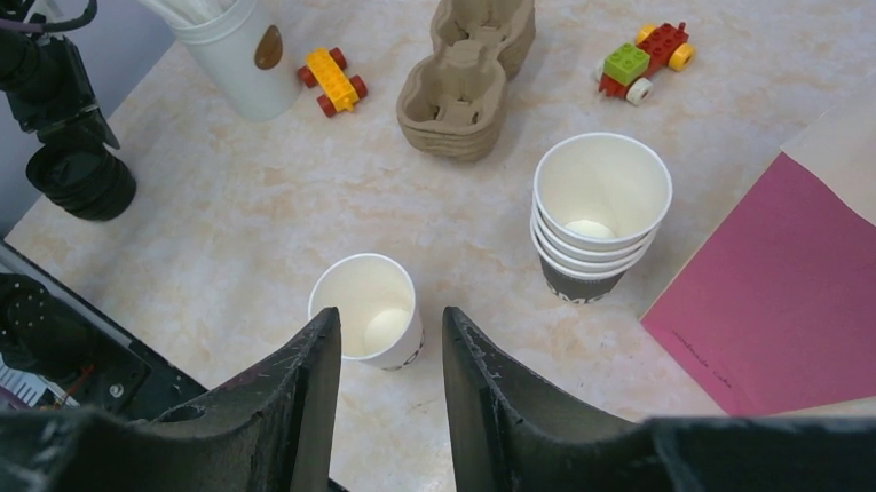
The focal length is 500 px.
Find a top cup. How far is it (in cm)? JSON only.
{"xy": [601, 182], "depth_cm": 38.9}
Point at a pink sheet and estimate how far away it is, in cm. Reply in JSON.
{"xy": [770, 314], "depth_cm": 26.9}
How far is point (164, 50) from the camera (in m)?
0.829
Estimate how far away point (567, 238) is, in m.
0.335
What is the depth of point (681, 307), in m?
0.353
